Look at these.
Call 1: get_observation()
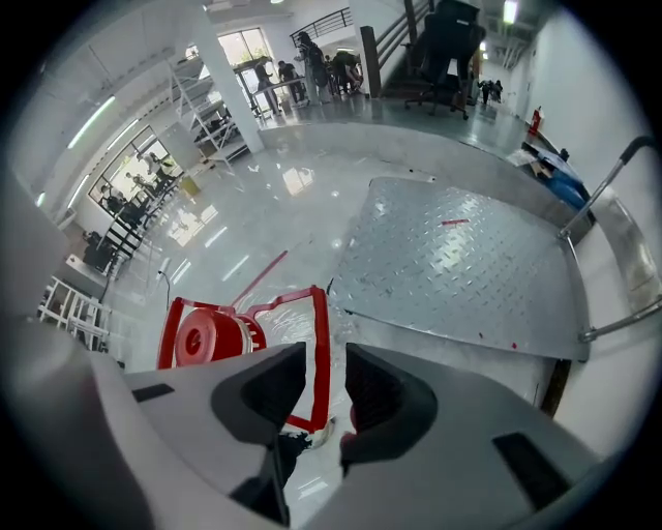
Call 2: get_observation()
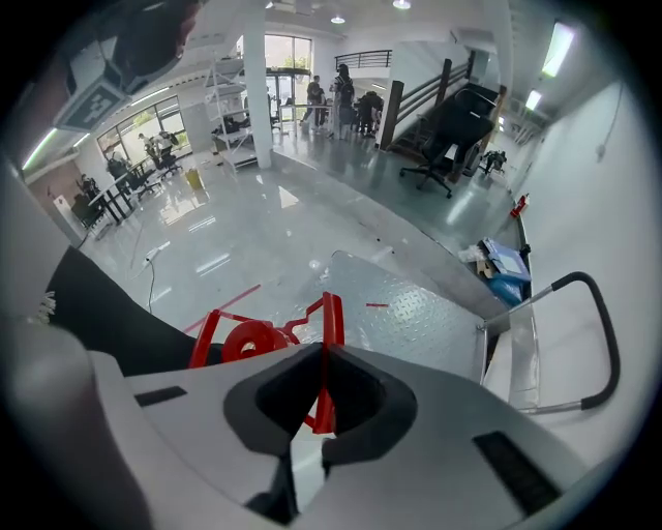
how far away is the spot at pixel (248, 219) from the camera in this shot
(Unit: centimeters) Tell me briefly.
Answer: Depth: 144.7 centimeters.
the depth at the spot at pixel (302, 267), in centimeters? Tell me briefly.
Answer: Approximately 112.7 centimeters.
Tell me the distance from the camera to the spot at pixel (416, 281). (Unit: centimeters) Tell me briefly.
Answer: The camera is 110.6 centimeters from the spot at pixel (416, 281).
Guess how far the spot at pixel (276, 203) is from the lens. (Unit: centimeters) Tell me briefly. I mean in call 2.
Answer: 163.5 centimeters or so.
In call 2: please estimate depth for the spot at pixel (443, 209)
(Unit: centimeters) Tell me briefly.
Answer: Around 125.7 centimeters.
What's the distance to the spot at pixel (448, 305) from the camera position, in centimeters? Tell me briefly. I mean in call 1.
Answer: 34.5 centimeters, roughly.
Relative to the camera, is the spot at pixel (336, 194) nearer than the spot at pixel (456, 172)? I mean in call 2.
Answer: Yep
